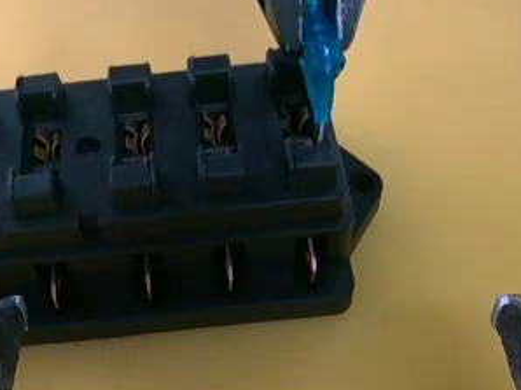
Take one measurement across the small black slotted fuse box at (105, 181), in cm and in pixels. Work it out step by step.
Actual size ≈ 4.9 cm
Endpoints: (95, 80), (121, 334)
Size in pixels = √((121 − 95)² + (334 − 80)²) = 255 px
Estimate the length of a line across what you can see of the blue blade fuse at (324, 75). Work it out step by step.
Actual size ≈ 2.0 cm
Endpoints: (324, 9), (324, 132)
Size in pixels = 132 − 9 = 123 px
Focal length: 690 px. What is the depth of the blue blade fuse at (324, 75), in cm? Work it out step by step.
Depth = focal length × actual size ÷ size in pixels = 690 × 2.0 ÷ 123 = 11.2 cm
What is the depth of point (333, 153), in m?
0.113
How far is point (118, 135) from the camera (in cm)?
12.6
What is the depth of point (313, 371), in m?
0.129
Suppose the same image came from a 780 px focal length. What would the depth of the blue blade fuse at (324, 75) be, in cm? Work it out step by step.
Depth = focal length × actual size ÷ size in pixels = 780 × 2.0 ÷ 123 = 12.7 cm
